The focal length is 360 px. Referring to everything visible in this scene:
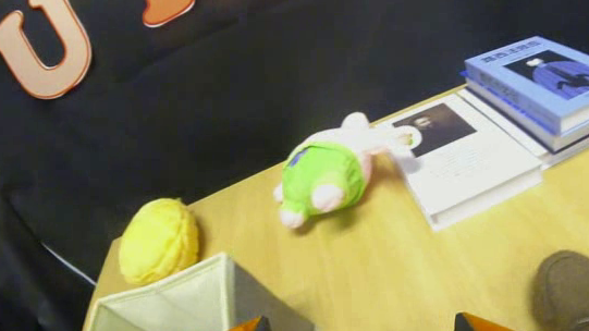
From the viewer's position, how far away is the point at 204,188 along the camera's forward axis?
2.865ft

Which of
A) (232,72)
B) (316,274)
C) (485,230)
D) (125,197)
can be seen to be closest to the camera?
(485,230)

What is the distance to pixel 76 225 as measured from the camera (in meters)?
0.947

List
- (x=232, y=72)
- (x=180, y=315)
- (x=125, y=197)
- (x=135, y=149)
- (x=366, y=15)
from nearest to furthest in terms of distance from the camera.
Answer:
(x=180, y=315) → (x=366, y=15) → (x=232, y=72) → (x=135, y=149) → (x=125, y=197)

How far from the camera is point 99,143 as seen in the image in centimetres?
79.1

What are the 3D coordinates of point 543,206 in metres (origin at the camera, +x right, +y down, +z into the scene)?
(0.287, 0.054, 0.339)

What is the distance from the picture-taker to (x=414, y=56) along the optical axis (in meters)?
0.691

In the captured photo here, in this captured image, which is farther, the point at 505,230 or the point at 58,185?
the point at 58,185

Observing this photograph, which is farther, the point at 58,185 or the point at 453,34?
the point at 58,185

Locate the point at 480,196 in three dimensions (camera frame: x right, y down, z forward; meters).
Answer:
(0.215, 0.041, 0.373)

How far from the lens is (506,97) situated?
0.435m

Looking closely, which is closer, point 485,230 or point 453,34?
point 485,230

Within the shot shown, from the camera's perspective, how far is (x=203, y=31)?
65.4 cm

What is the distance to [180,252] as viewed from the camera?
0.564 metres

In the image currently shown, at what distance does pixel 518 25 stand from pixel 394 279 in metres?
0.700

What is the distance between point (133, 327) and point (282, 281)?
0.686 feet

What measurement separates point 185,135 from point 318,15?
16.22 inches

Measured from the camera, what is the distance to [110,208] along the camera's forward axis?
2.987ft

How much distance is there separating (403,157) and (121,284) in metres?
0.625

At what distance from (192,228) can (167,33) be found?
0.439m

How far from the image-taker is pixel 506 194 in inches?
14.91

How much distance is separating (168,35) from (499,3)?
0.705 meters

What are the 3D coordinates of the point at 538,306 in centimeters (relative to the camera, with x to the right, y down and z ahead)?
(22.1, 15.4, 25.2)
